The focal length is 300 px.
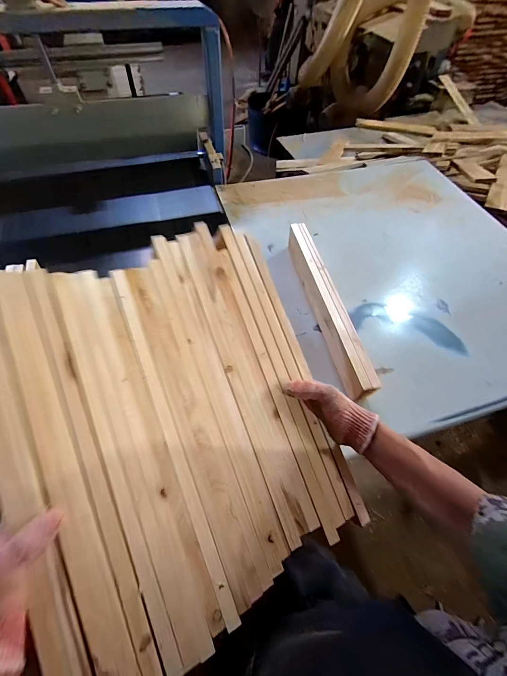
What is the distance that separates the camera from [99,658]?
0.308 meters

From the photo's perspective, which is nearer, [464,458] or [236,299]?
[236,299]

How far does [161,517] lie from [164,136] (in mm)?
1215

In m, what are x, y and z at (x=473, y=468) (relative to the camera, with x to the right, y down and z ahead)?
(0.970, 0.575, 1.310)

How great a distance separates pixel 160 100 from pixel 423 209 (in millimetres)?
963

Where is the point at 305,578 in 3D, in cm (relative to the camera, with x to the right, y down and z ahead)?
(9.1, 41.9, 51.7)

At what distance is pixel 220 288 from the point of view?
1.562 feet

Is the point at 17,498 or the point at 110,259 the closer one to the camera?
the point at 17,498

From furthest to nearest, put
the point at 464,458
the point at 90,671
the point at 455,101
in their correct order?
the point at 455,101 > the point at 464,458 > the point at 90,671

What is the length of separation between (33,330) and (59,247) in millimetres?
550

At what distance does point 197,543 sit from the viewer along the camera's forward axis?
1.210 ft

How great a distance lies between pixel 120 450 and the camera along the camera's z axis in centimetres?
36.5

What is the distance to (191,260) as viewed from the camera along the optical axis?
1.554ft

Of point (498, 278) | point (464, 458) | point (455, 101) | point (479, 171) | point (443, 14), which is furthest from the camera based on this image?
point (455, 101)

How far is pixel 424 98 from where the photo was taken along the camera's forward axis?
1907 mm

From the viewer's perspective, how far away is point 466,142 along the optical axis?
1770mm

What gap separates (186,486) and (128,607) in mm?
130

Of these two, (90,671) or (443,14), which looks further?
(443,14)

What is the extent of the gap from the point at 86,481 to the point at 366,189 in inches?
43.83

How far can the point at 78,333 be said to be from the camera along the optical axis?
0.384 m

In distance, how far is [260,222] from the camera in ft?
2.939

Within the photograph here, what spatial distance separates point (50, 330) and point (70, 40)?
7.119 ft

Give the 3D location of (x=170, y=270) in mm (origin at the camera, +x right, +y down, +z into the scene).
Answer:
(-128, -103, 454)
